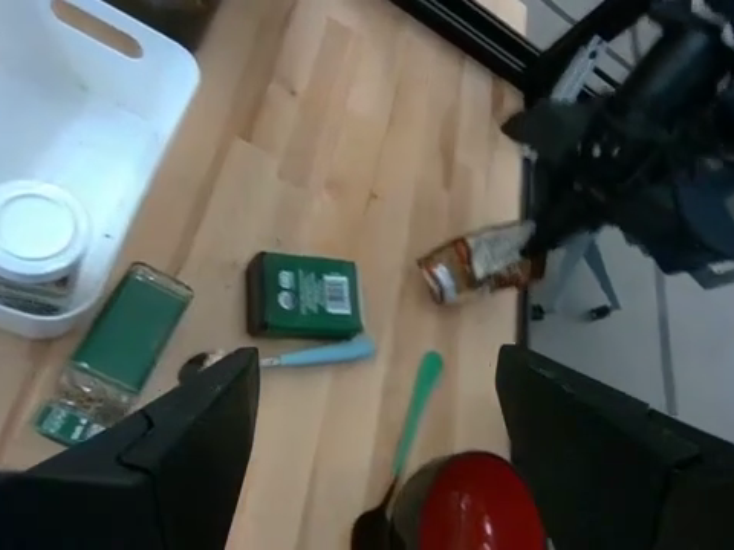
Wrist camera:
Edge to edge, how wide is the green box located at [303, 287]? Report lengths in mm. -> About 60 millimeters.
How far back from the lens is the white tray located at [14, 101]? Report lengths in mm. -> About 330 millimeters.
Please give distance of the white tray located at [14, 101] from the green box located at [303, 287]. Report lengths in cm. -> About 23.2 centimeters.
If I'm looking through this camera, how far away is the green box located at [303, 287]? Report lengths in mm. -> About 360 millimeters.
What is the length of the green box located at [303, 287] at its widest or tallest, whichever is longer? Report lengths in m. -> About 0.085 meters.
